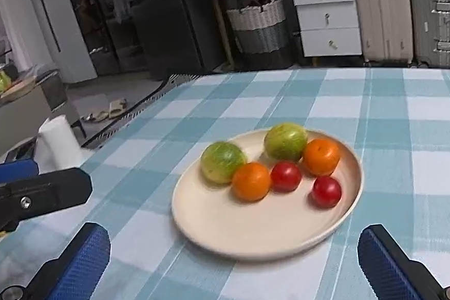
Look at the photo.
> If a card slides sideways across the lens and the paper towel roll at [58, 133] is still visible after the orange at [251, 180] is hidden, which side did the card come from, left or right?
Right.
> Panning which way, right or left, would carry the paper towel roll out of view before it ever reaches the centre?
Right.
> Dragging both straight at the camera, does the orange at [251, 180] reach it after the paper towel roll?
No.
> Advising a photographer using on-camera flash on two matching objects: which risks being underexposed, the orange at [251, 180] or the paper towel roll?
The paper towel roll.
